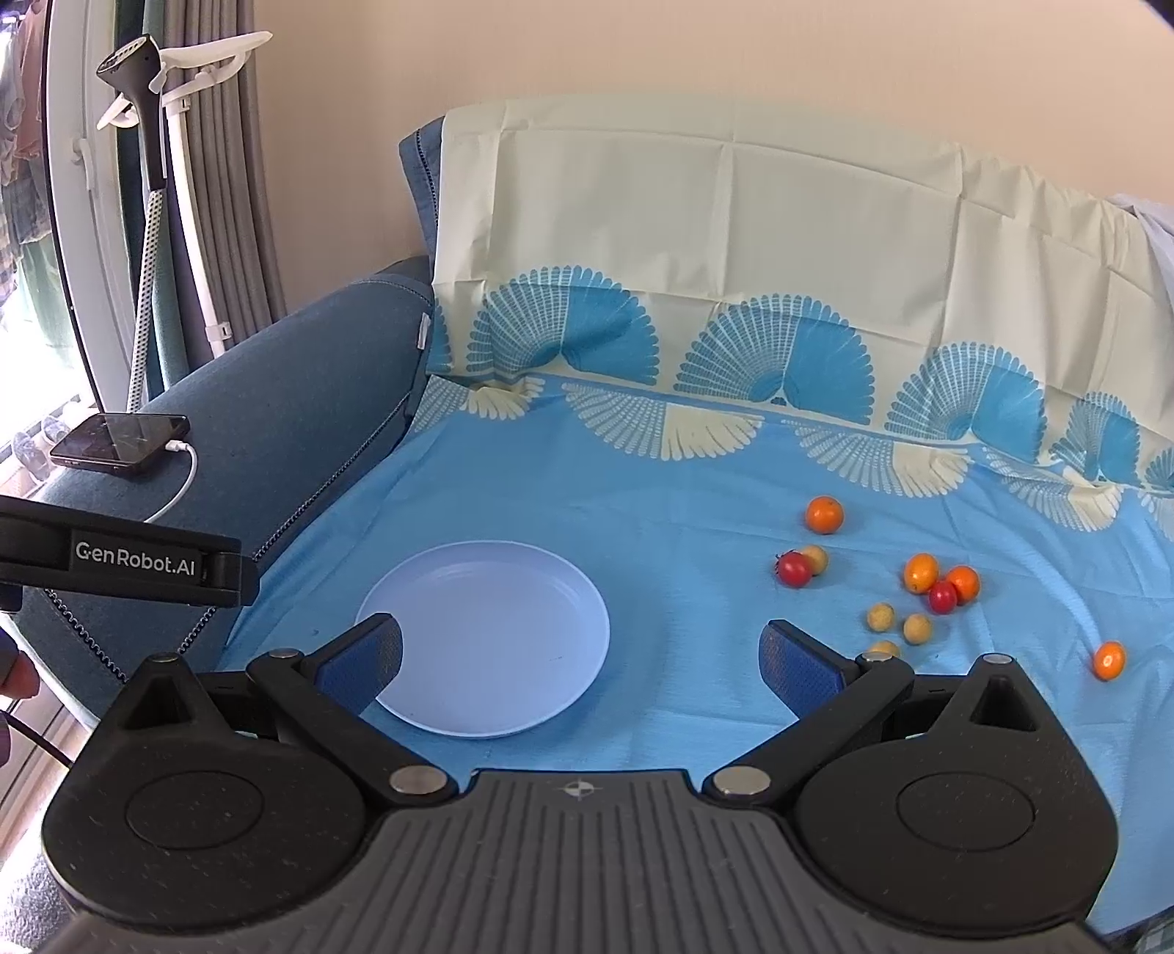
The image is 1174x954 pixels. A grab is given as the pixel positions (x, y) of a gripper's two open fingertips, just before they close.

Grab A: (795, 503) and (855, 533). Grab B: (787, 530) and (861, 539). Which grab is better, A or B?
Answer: A

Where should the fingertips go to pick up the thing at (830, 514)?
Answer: [[792, 530], [848, 512]]

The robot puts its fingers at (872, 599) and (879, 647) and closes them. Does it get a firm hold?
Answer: Yes

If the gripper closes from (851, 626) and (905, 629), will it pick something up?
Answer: No

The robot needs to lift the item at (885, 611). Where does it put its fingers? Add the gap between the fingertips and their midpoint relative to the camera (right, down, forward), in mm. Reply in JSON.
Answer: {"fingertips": [[856, 610], [900, 634]], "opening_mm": 46, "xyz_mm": [252, 110, 411]}

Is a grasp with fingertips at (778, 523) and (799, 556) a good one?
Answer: No

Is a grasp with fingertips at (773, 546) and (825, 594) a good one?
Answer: Yes

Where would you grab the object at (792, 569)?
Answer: [[781, 542], [824, 600]]

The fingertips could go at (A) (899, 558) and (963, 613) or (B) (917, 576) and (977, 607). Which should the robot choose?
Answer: A

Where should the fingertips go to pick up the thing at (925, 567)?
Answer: [[942, 624], [946, 561]]

